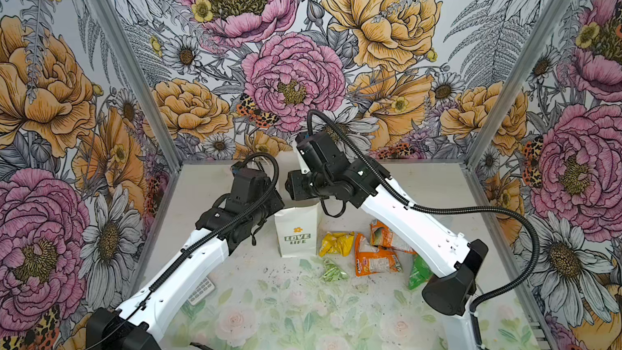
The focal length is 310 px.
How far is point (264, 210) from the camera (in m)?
0.682
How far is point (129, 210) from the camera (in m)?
0.967
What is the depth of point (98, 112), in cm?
82.6
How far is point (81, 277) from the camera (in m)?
0.763
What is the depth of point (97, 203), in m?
0.820
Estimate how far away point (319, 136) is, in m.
0.559
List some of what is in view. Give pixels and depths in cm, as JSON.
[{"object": "small green candy wrapper", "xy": [332, 273], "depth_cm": 89.6}, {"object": "white calculator", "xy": [206, 286], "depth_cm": 89.6}, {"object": "yellow snack packet", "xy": [342, 243], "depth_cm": 90.7}]
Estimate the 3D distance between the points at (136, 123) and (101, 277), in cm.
48.3
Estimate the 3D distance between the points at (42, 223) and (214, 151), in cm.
65.9
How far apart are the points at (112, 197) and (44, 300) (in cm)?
30.9
